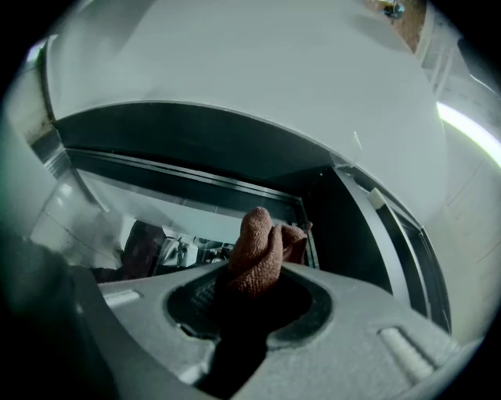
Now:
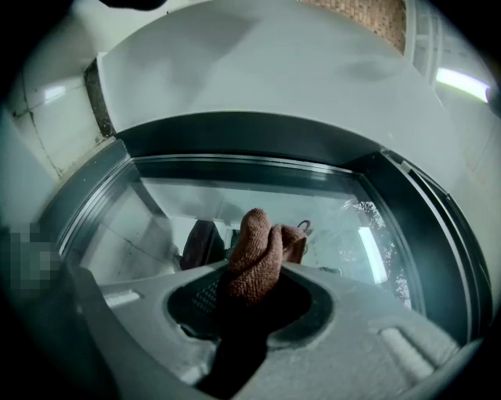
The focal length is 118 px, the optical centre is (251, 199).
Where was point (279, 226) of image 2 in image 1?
on the gripper
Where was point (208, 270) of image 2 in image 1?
on the gripper
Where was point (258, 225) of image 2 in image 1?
on the gripper
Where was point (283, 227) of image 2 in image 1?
on the gripper
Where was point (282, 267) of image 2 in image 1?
on the gripper
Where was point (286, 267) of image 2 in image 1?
on the gripper
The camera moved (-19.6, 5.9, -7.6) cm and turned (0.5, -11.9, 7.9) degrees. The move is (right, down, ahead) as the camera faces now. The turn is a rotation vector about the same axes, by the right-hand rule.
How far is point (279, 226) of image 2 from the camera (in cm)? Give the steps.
Match in image 1: it moves with the camera, so can't triangulate
Estimated depth: about 9.9 cm
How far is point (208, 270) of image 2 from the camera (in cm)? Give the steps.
Match in image 1: it moves with the camera, so can't triangulate
Estimated depth: about 7.7 cm
